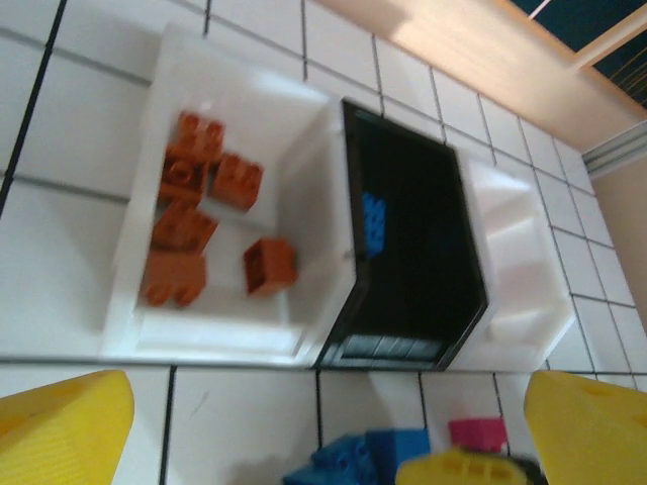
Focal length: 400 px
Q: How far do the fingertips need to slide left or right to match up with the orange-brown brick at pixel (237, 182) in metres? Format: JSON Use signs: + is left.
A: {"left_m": 0.062}
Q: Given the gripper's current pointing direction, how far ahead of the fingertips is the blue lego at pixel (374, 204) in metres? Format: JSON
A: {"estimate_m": 0.255}
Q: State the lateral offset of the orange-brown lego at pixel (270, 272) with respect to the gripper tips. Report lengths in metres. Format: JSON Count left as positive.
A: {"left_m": 0.035}
